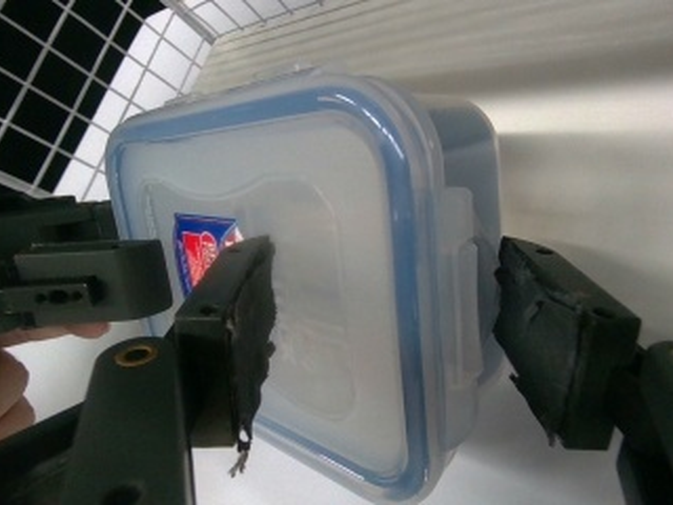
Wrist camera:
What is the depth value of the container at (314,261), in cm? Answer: Estimated at 9.1 cm.
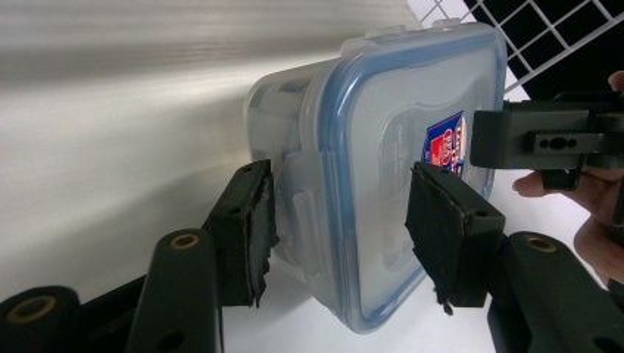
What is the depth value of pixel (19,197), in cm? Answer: Estimated at 9.9 cm.
